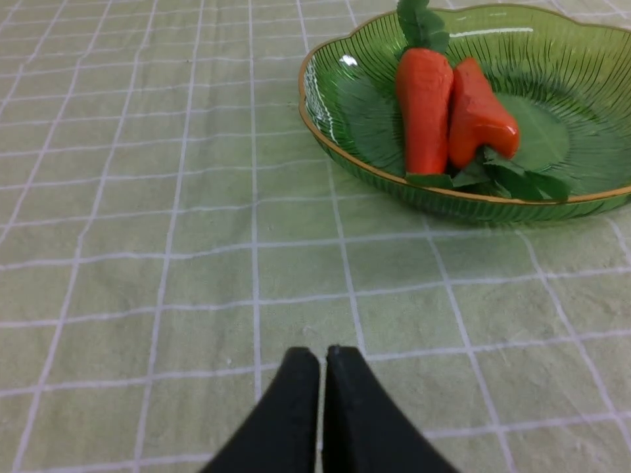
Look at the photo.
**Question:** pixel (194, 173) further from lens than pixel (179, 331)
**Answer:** Yes

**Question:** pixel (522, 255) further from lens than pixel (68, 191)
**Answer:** No

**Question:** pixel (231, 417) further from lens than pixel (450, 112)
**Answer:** No

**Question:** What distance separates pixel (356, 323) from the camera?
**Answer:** About 279 mm.

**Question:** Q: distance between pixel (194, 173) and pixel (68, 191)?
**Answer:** They're about 77 mm apart.

